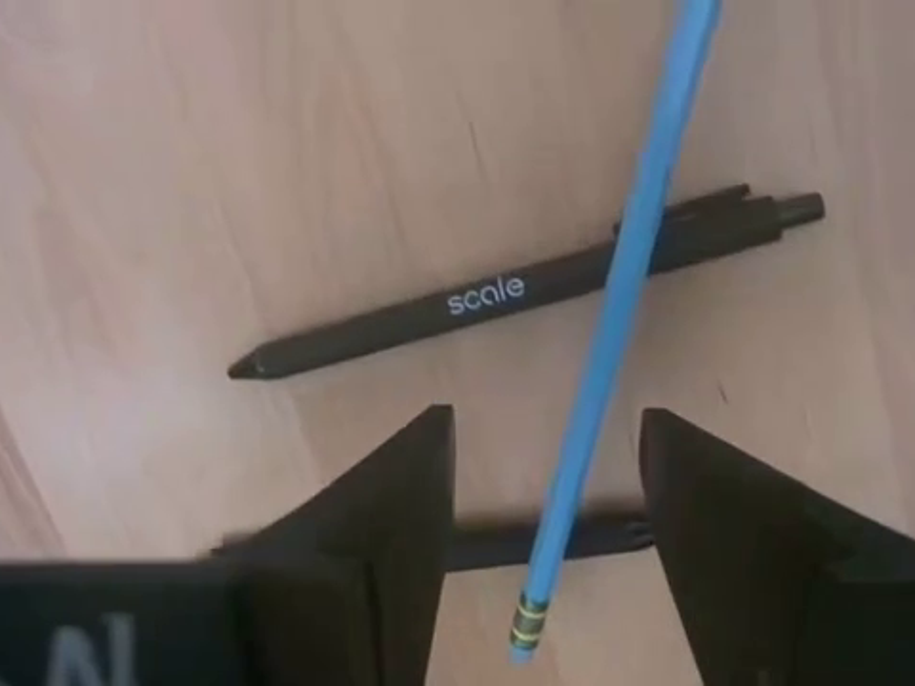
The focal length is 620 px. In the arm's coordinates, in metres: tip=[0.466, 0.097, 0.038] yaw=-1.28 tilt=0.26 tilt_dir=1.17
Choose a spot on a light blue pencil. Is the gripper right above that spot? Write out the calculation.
Light blue pencil: at (622, 313)
Where the gripper would land: (574, 380)
Offset right in the image ≈ 0.011 m
Offset up in the image ≈ 0.018 m
Image right, in the arm's axes = (cos(yaw), sin(yaw)) = (cos(-1.28), sin(-1.28)) = (0.287, -0.958)
Image up, in the arm's axes = (-sin(yaw), cos(yaw)) = (0.958, 0.287)
Move = offset right × image right + offset up × image up = 0.011 × (0.287, -0.958) + 0.018 × (0.958, 0.287) = (0.020, -0.005) m
New position = tip + move = (0.466, 0.097) + (0.020, -0.005) = (0.486, 0.092) m
Distance to move = √(0.020² + (-0.005)²) = 0.021 m
Lined up (within 0.02 m)? 0.021 ≥ 0.02, so no
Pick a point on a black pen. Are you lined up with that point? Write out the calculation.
Black pen: at (517, 286)
Where the gripper would land: (574, 380)
Offset right in the image ≈ -0.013 m
Offset up in the image ≈ 0.024 m
Image right, in the arm's axes = (cos(yaw), sin(yaw)) = (cos(-1.28), sin(-1.28)) = (0.287, -0.958)
Image up, in the arm's axes = (-sin(yaw), cos(yaw)) = (0.958, 0.287)
Move = offset right × image right + offset up × image up = -0.013 × (0.287, -0.958) + 0.024 × (0.958, 0.287) = (0.019, 0.019) m
New position = tip + move = (0.466, 0.097) + (0.019, 0.019) = (0.485, 0.116) m
Distance to move = √(0.019² + 0.019²) = 0.027 m
Lined up (within 0.02 m)? 0.027 ≥ 0.02, so no
